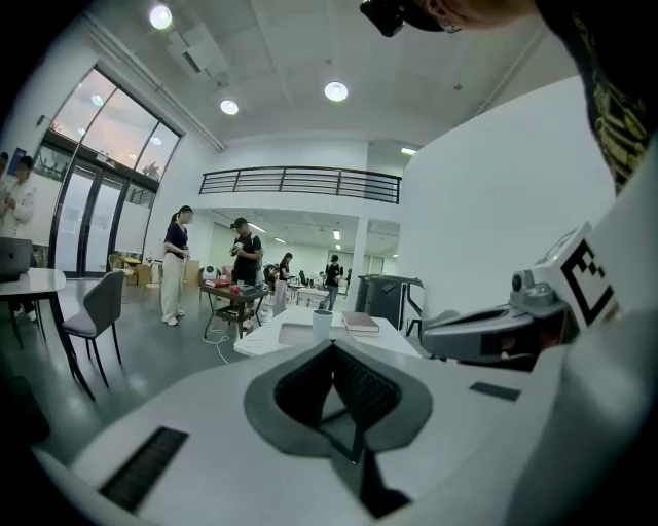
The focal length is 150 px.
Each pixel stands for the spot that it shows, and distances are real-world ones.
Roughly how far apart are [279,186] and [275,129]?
1.983 meters

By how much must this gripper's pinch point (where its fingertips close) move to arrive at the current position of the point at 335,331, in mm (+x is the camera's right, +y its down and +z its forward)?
(16, 267, 594)

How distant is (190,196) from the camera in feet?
12.761

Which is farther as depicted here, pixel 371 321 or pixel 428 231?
pixel 428 231

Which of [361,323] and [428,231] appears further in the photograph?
[428,231]

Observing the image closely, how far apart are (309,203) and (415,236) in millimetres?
2450

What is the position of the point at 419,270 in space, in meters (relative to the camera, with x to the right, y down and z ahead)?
(1.368, 0.104, 2.192)

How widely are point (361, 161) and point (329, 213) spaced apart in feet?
6.012

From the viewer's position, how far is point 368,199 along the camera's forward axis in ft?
11.229

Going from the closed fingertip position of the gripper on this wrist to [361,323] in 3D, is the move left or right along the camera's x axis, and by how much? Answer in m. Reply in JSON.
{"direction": "right", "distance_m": 0.149}

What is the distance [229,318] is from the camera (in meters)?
1.566

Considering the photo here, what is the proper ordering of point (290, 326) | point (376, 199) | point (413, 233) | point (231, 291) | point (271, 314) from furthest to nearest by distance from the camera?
1. point (376, 199)
2. point (271, 314)
3. point (413, 233)
4. point (231, 291)
5. point (290, 326)

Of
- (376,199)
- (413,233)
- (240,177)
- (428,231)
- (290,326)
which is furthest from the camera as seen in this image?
(240,177)

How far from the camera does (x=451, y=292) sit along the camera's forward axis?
1398mm

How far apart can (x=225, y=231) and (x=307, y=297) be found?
199.30 inches

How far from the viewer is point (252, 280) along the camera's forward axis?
2124 mm

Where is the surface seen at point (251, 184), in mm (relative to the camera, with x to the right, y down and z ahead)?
(-2293, -2314, 3946)

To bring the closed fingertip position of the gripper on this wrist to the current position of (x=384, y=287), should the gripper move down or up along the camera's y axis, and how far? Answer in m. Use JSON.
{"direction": "down", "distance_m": 0.217}

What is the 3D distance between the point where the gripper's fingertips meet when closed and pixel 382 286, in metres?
1.771

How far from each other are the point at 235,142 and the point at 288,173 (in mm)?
2804

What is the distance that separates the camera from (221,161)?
13.842 ft

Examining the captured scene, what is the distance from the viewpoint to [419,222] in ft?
7.717

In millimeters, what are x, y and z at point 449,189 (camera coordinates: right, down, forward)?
(1485, -930, 1552)

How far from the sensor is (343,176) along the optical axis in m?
3.671

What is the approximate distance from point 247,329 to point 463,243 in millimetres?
2915

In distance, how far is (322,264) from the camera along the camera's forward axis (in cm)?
635.8

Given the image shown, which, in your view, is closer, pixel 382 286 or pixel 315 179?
pixel 382 286
